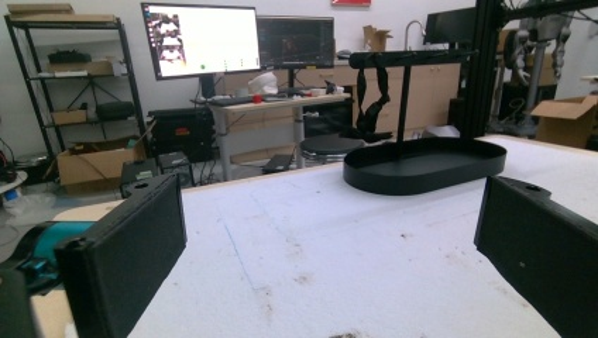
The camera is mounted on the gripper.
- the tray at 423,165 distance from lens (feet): 1.8
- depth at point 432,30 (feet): 11.7
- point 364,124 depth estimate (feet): 1.6
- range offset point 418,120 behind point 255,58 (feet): 5.2
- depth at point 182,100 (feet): 9.5
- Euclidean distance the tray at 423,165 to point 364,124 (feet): 0.5
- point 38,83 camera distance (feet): 8.2
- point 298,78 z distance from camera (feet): 9.0
